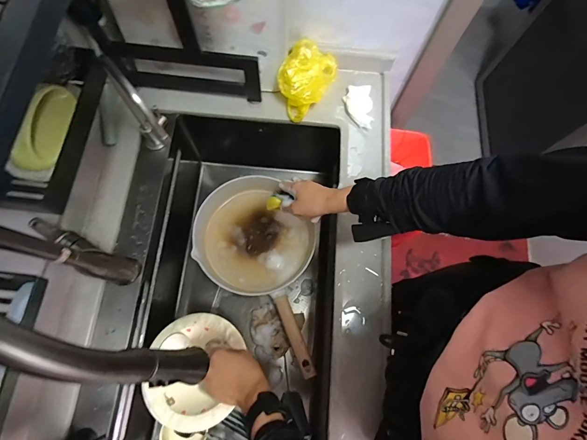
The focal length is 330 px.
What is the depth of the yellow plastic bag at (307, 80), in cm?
67.8
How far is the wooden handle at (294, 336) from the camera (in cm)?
70.4
